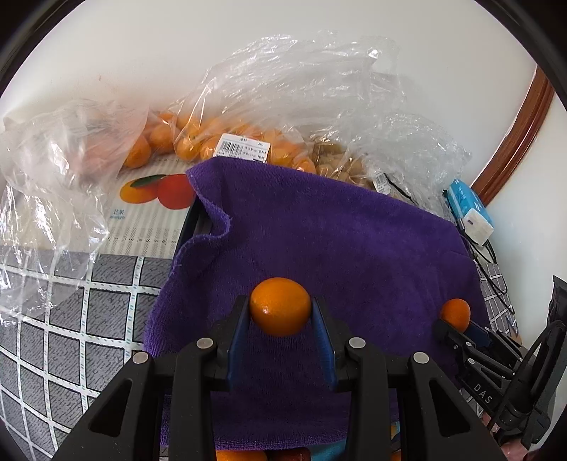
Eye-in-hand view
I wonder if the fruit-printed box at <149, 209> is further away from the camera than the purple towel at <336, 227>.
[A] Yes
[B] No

B

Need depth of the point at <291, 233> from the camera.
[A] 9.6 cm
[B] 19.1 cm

B

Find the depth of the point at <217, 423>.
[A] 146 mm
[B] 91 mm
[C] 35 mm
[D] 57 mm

B

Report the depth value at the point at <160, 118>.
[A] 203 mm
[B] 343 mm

A

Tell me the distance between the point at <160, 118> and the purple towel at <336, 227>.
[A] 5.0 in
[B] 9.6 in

B

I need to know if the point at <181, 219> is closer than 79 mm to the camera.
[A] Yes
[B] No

B

